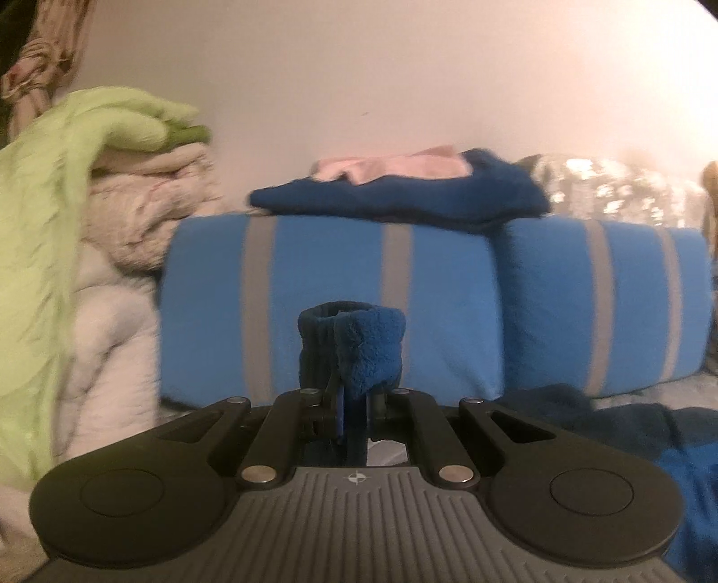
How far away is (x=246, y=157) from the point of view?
2.614 ft

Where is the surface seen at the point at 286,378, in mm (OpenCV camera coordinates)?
(-101, 112, 480)

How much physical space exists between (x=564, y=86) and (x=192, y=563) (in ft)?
3.351

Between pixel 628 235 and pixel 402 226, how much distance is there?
0.447 m

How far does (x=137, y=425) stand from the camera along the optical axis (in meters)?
0.373

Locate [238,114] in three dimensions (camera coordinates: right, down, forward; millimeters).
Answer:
(-315, -509, 764)

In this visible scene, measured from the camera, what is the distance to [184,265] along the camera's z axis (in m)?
0.480

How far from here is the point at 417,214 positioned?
0.500m

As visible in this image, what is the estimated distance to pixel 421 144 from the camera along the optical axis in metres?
0.740

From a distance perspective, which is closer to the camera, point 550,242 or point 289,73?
point 550,242

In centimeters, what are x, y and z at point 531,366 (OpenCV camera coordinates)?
(28.5, 10.3, 48.5)

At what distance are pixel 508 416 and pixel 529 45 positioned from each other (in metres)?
0.973

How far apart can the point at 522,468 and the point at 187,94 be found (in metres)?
1.088

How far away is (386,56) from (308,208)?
52.9cm

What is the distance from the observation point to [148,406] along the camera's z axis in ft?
1.326

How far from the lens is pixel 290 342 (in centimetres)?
47.5

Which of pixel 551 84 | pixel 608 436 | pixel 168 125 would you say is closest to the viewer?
pixel 608 436

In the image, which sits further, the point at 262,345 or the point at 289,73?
the point at 289,73

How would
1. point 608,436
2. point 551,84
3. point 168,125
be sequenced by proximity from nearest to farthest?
point 608,436 < point 168,125 < point 551,84

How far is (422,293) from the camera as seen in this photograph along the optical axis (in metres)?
0.489

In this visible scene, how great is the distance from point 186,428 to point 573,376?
58.2cm

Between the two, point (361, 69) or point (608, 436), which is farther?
point (361, 69)

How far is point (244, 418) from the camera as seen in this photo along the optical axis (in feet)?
0.289
